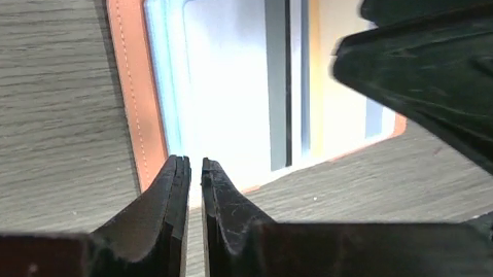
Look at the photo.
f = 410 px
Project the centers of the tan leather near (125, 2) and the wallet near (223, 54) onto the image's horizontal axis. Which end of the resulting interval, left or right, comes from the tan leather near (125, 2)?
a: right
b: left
b

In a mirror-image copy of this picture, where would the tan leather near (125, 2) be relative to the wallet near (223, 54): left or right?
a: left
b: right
b

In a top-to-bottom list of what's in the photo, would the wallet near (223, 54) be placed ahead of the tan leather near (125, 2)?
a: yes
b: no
b

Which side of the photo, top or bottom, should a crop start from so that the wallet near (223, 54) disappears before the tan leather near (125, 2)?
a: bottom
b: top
a

